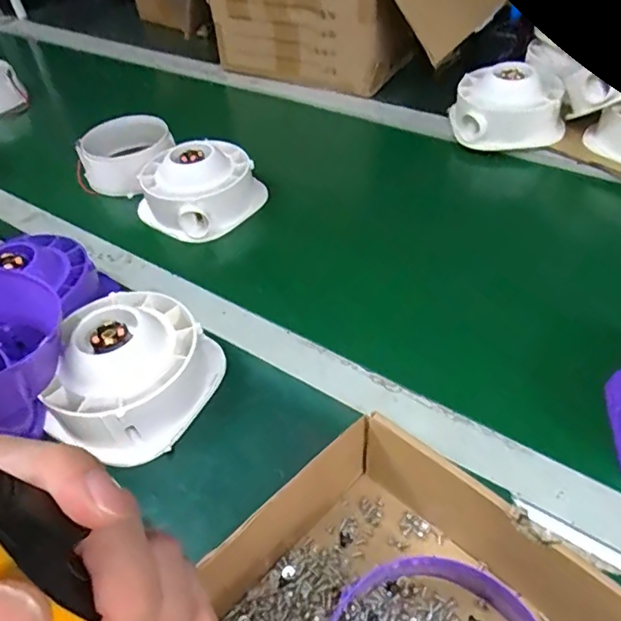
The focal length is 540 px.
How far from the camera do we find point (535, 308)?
72.7cm

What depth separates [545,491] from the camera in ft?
1.206

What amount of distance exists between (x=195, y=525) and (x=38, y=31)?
1.318 meters

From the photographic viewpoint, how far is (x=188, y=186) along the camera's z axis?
59.8cm

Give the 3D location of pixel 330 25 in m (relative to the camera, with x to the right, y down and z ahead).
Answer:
(0.027, -0.395, 0.745)

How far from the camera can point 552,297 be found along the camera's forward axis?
720mm

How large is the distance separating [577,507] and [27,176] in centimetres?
128.6

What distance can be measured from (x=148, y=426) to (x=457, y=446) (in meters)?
0.235

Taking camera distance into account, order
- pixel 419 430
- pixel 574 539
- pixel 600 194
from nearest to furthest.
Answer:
1. pixel 574 539
2. pixel 419 430
3. pixel 600 194

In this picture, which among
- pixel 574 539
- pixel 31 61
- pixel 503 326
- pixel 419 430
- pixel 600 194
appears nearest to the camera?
pixel 574 539

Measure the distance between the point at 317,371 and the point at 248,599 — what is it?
181 millimetres

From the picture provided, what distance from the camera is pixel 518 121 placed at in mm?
665

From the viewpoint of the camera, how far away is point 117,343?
1.355 feet

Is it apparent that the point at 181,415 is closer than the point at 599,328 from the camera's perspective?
Yes

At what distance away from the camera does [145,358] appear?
40.8 cm

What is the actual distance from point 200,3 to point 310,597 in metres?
0.889

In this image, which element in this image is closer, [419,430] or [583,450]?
[419,430]

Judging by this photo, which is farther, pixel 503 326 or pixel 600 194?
pixel 503 326

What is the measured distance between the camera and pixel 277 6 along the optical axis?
0.748 m

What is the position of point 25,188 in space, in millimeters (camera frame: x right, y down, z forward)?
(-673, -287, 1267)

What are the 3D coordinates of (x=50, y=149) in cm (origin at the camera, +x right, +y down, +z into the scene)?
(-58.4, -36.1, 120.4)

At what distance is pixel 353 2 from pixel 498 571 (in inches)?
26.45

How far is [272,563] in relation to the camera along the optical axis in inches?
13.43
